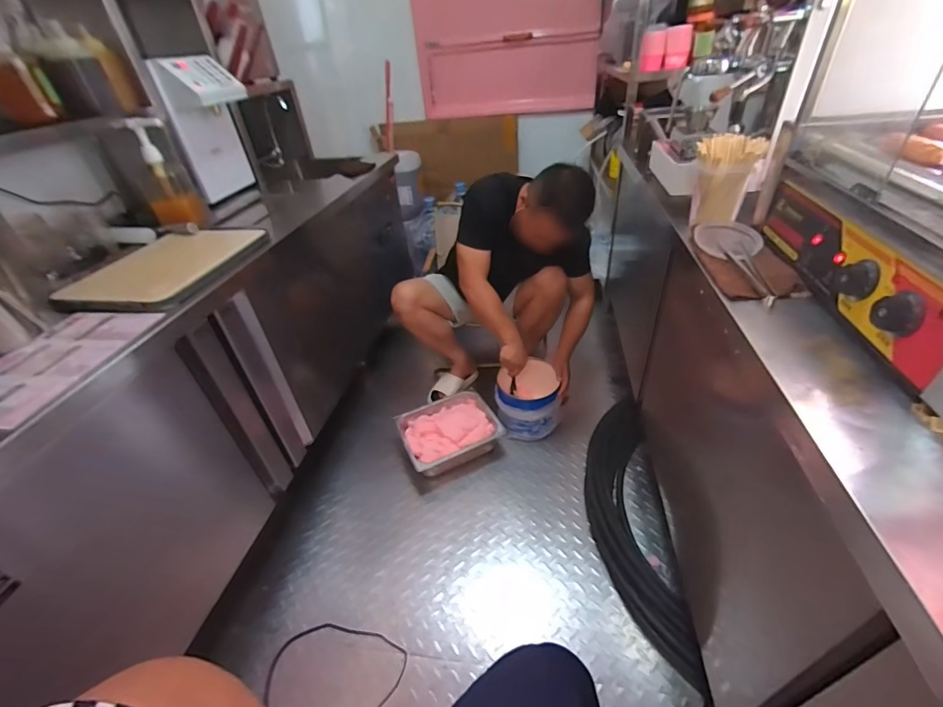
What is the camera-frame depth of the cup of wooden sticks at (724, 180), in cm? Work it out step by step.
Edges: (728, 132), (728, 224)
Real size parallel to the image plane ≈ 19.2 cm
Size in pixels = 224 - 132 = 92 px
Focal length ≈ 410 px
Distance = focal length · real size / size in pixels = 410 · 19.2 / 92 = 85.6 cm
